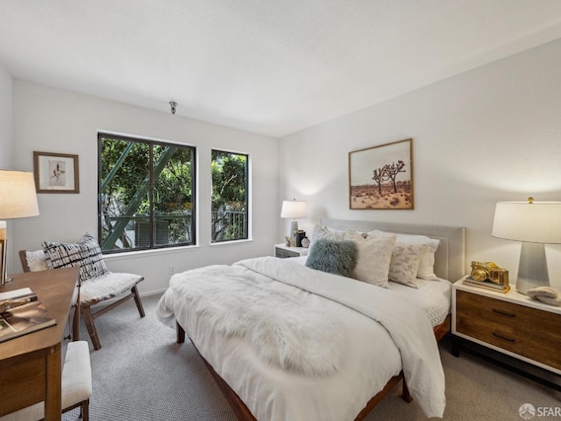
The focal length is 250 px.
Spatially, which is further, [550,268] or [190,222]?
[190,222]

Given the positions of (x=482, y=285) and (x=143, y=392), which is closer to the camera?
(x=143, y=392)

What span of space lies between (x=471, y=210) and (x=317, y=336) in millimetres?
2111

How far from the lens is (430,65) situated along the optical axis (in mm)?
2334

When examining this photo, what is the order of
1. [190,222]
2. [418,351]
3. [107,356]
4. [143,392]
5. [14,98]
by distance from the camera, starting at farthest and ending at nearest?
[190,222] > [14,98] > [107,356] > [143,392] > [418,351]

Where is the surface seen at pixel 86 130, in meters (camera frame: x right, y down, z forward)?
(-2.28, -0.93, 2.80)

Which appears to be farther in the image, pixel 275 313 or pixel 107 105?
pixel 107 105

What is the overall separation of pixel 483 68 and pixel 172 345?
378 centimetres

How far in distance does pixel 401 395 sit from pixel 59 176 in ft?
12.4

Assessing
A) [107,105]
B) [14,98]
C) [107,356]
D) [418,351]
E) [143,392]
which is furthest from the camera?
[107,105]

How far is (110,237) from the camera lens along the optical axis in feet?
10.4

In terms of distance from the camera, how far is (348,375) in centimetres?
113

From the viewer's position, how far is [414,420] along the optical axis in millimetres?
1533

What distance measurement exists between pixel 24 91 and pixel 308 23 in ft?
9.63

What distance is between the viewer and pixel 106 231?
3143 mm

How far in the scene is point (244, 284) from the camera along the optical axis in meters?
1.97

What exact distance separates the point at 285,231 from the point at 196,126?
2.31m

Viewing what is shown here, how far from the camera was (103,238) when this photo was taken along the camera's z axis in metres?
3.10

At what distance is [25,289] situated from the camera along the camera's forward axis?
1163 millimetres

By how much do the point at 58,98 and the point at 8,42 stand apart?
810 mm

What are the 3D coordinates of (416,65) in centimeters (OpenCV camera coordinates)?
(123, -132, 233)

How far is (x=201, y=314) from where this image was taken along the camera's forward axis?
1.62 meters

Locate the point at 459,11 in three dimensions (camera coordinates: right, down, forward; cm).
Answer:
(118, -132, 171)
